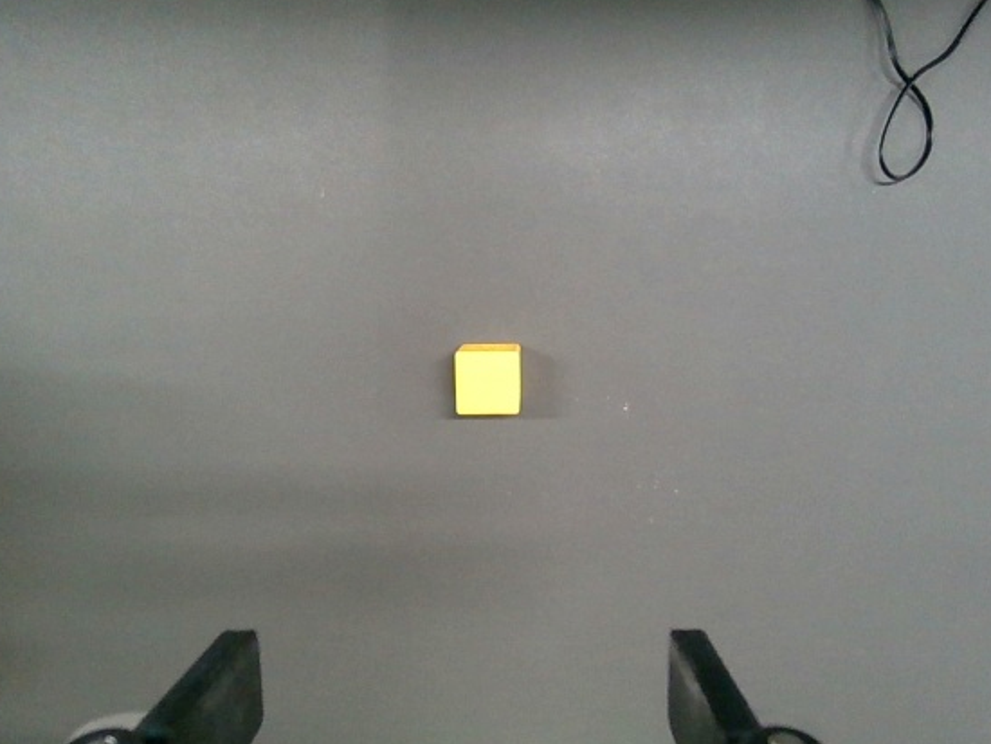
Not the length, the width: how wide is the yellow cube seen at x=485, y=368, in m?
The yellow cube seen at x=485, y=368: about 0.049 meters.
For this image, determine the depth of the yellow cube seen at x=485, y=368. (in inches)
It's roughly 21.5 inches from the lens.
